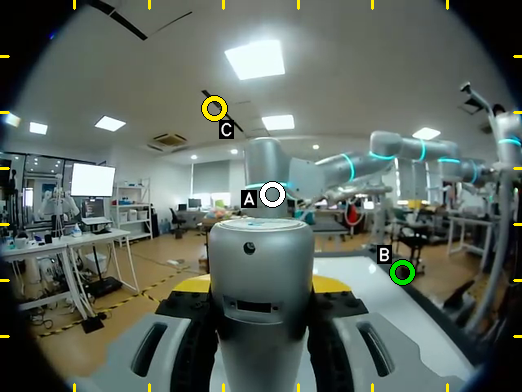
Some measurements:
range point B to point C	3.8m.
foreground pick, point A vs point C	Point A.
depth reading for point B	1.6m.
